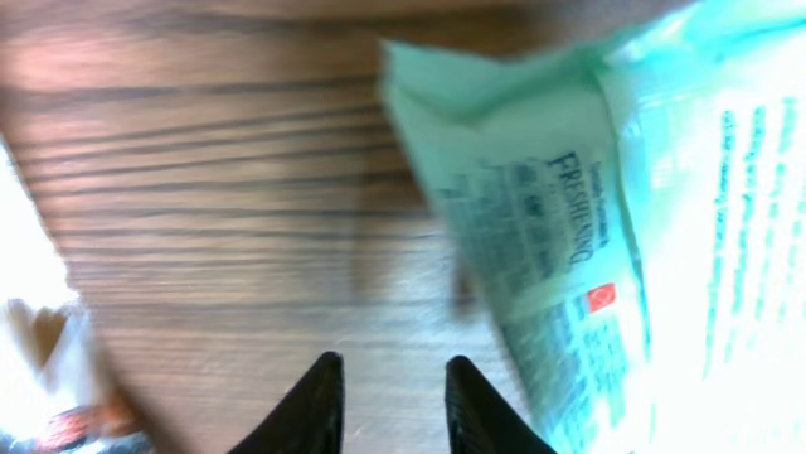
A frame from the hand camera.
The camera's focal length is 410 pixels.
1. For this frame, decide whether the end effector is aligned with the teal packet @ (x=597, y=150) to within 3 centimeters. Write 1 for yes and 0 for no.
0
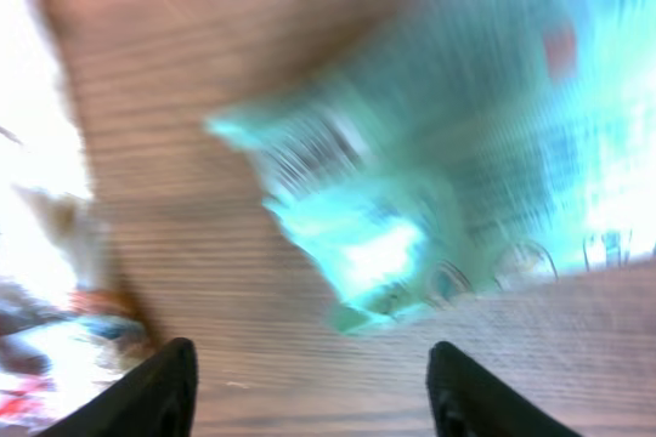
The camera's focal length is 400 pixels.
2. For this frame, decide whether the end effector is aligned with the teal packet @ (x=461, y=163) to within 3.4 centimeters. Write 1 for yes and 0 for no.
0
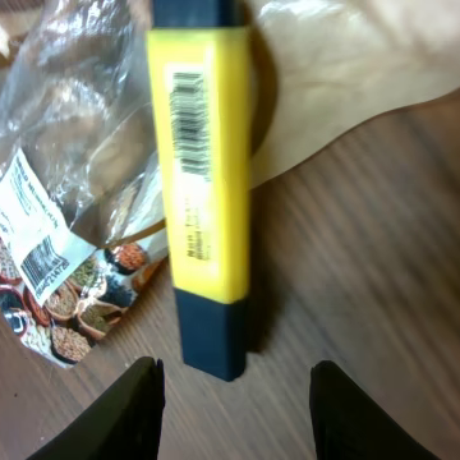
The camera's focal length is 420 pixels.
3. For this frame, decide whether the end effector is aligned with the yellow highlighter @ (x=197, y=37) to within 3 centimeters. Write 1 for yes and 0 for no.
0
